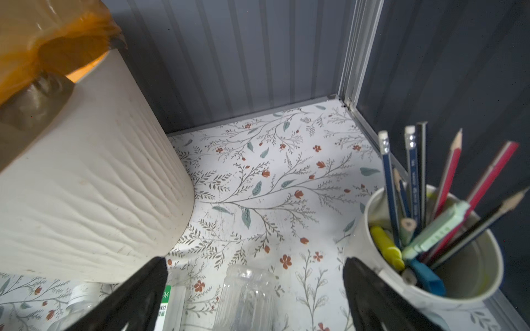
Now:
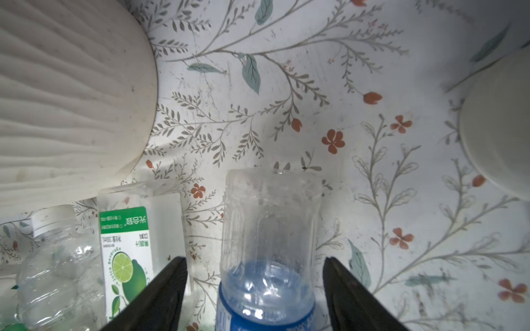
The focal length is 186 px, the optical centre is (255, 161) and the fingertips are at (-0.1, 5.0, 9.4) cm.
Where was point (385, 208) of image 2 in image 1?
[313, 308]
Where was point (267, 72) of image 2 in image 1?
[254, 218]
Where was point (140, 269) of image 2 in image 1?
out of view
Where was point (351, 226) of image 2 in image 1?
[294, 320]
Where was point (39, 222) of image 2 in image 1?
[80, 292]
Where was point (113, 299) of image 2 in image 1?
out of view
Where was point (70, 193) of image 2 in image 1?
[108, 274]
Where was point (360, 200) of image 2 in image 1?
[299, 301]
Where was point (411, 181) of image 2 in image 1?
[325, 290]
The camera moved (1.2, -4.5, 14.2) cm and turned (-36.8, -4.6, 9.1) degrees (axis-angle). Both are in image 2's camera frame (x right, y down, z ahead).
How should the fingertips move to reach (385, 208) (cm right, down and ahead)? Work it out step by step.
Same point in image 1: (313, 308)
Lens distortion: small
Corrected for the turn = (313, 308) rotated by (36.8, 4.6, -9.1) degrees = (326, 159)
Shift in x = 326 - 385 = -59 px
Pixels from centre = 326 - 255 = 71 px
Depth = (focal length × move right - pixels from centre × move ahead) / shift = (186 × 1.2 - 71 × 14.2) / (-59) = (223.2 - 1008.2) / (-59) = -785 / (-59) = 13.3 cm
Right of the camera ≈ 9.3 cm
Down from the camera ≈ 3.2 cm
Offset = (right, down, depth) - fingertips = (9.3, 3.2, 13.3) - (-0.1, 5.0, 9.4) = (9.4, -1.8, 3.9) cm
If I closed now, would that point be between the fingertips? no
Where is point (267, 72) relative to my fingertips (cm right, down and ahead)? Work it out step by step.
Same point in image 1: (254, 218)
Lens distortion: small, but non-square pixels can throw off triangulation
Depth by eye ≈ 16.1 cm
Right of the camera ≈ 1.1 cm
Down from the camera ≈ -7.2 cm
Offset = (right, down, depth) - fingertips = (1.1, -7.2, 16.1) - (-0.1, 5.0, 9.4) = (1.2, -12.2, 6.7) cm
If I closed now, would that point be between the fingertips? no
